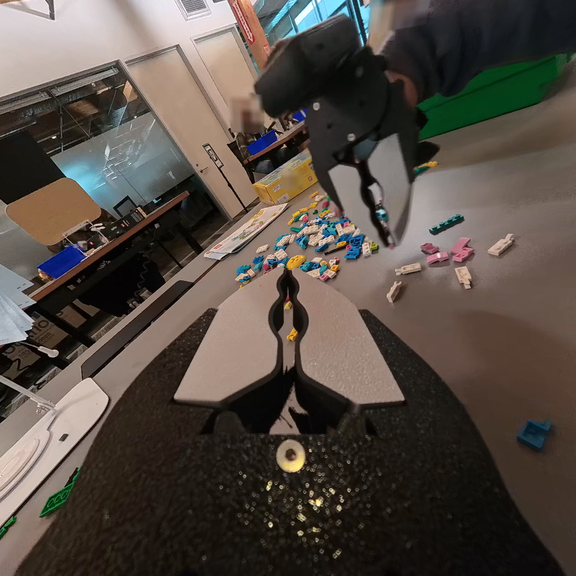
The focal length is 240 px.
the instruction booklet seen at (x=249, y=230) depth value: 0.597 metres
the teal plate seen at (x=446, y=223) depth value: 0.251 metres
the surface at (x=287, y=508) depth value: 0.043 metres
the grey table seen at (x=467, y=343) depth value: 0.159 metres
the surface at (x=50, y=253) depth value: 2.877 metres
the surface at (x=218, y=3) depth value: 3.868 metres
